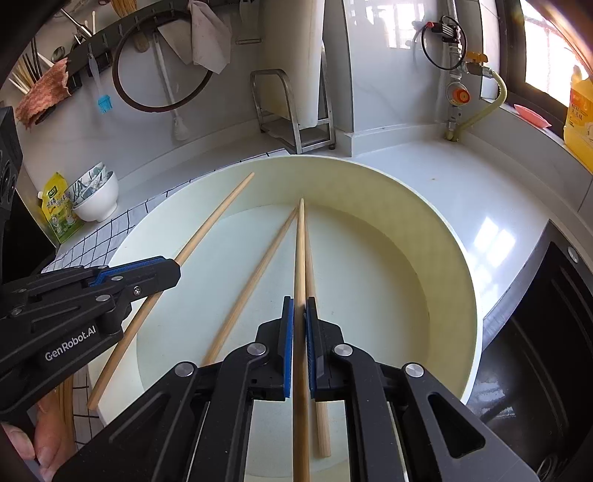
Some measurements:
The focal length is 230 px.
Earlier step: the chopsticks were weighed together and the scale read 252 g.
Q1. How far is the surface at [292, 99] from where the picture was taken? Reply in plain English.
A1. From the viewpoint of this photo, the surface at [292, 99] is 300 mm away.

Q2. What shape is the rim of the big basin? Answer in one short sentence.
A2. The rim of the basin is round.

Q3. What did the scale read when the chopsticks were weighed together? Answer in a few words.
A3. It read 252 g.

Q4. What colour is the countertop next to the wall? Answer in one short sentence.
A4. The countertop is white.

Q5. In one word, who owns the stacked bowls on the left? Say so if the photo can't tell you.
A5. Unknown

